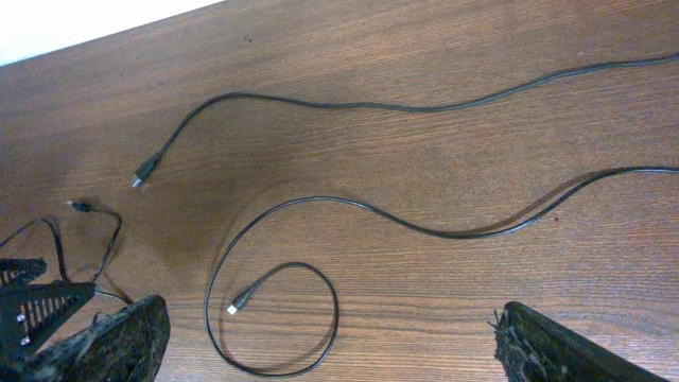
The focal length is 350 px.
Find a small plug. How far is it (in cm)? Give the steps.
Pixel: (146, 168)
Edge pixels: (132, 186), (158, 154)
Apparent size = √((158 - 132)² + (186 - 154)²) = 41 px
Physical size ≈ 5.0 cm
Depth = focal length × physical size / apparent size = 350 × 5.0 / 41 = 42.7 cm
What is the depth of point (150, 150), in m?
0.431
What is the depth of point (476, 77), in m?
0.334
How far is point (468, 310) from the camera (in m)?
0.284
